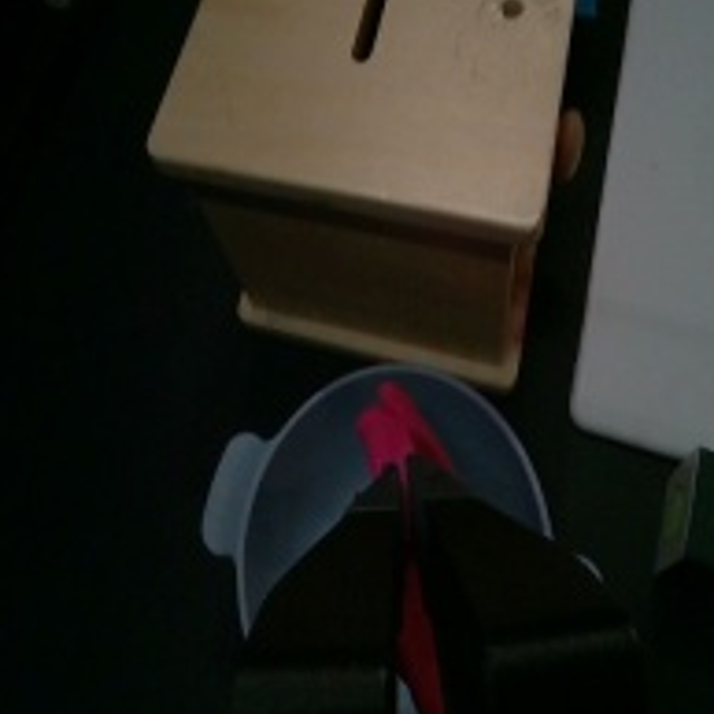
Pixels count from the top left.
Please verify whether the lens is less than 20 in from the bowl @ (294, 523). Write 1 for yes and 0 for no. 1
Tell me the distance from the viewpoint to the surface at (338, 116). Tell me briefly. Along the camera's viewing axis, the surface at (338, 116) is 21 cm out.
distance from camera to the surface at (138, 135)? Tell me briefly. The z-distance from the camera to the surface at (138, 135) is 37 cm.
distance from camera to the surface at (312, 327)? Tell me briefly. The camera sees the surface at (312, 327) at a depth of 30 cm.
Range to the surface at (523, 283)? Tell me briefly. From where the picture was taken, the surface at (523, 283) is about 27 cm away.
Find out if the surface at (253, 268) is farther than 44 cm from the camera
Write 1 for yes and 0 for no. 0
